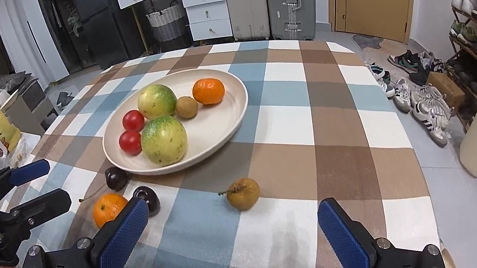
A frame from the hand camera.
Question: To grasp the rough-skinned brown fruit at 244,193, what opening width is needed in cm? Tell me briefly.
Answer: It's about 2.7 cm across.

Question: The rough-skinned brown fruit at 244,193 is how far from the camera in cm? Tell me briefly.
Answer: I'd estimate 15.8 cm.

